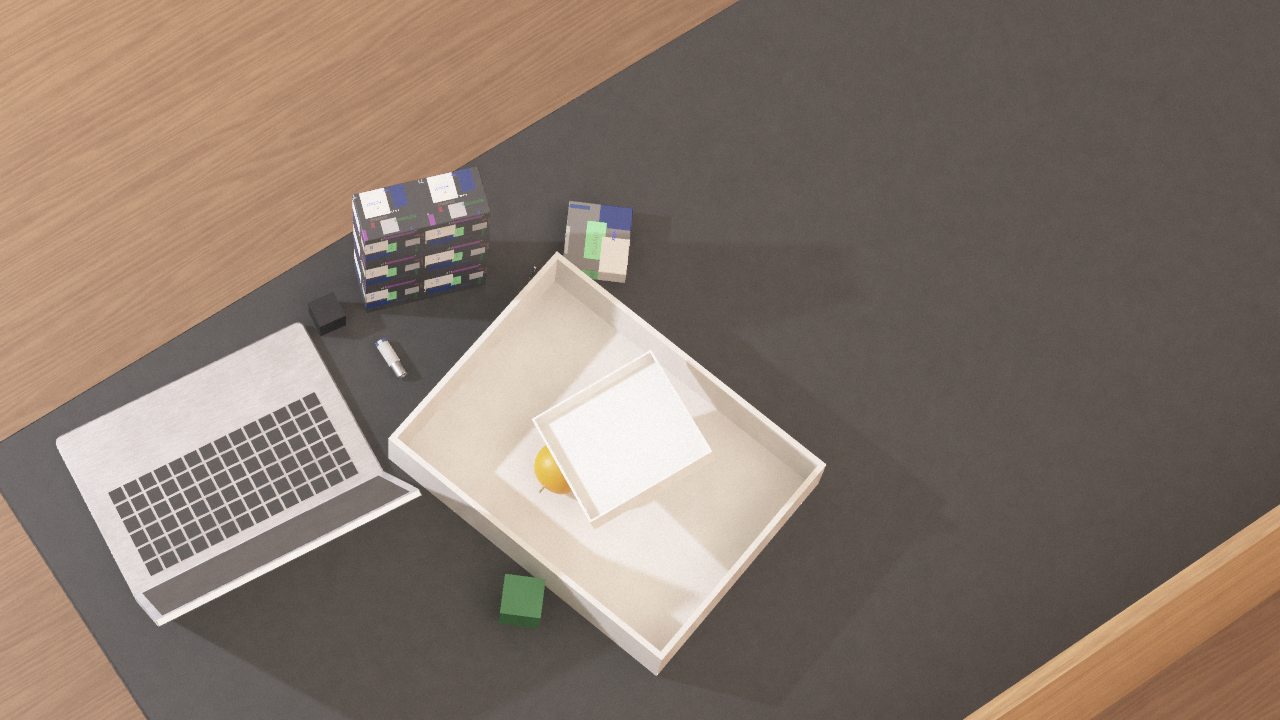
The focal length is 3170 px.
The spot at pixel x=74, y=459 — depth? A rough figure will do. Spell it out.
three hundred sixty-two centimetres

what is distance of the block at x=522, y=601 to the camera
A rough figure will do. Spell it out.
three hundred fifty-seven centimetres

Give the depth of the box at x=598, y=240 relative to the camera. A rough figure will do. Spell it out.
three hundred seventy-four centimetres

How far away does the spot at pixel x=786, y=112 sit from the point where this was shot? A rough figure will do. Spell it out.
three hundred eighty-four centimetres

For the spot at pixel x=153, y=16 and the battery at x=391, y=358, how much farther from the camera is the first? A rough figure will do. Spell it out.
eighty-eight centimetres

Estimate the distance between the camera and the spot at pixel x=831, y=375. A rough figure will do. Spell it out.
three hundred seventy-three centimetres

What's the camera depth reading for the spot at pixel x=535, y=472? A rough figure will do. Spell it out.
three hundred sixty-three centimetres

